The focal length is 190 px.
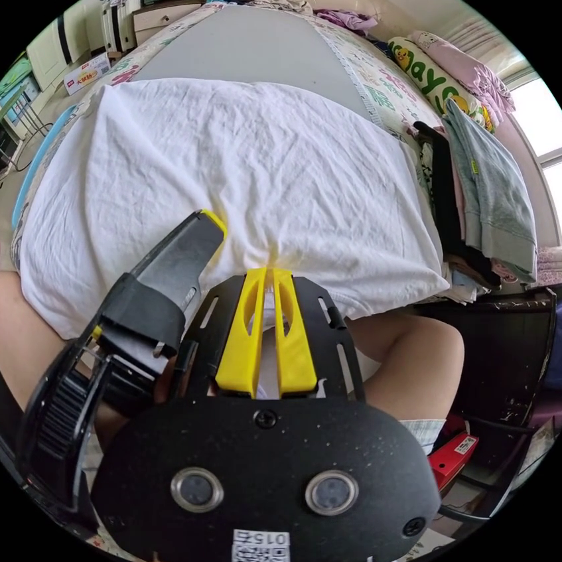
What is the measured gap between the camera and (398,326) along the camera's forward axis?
0.387 meters

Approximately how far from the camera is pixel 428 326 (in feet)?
1.077

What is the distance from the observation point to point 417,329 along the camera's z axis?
34.3 centimetres

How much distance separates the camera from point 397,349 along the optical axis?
343 mm
